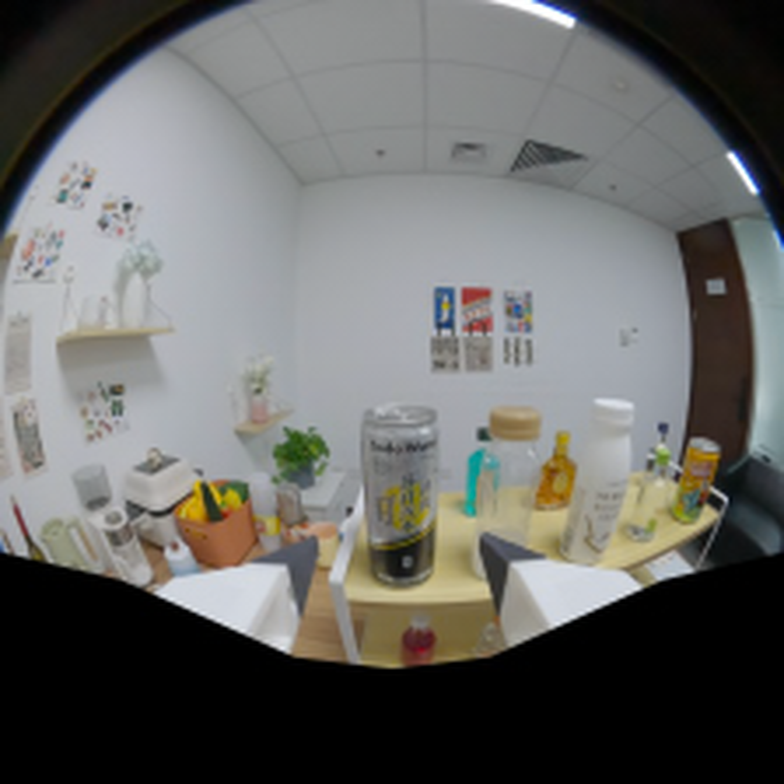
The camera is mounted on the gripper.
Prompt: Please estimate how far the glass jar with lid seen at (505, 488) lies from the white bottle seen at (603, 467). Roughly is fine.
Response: Close to 9 cm.

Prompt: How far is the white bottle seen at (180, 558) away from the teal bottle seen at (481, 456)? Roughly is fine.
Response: Approximately 65 cm.

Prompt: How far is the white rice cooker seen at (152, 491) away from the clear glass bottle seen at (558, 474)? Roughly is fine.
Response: roughly 84 cm

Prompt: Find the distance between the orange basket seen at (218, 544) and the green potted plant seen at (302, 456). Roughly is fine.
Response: Straight line: 83 cm.

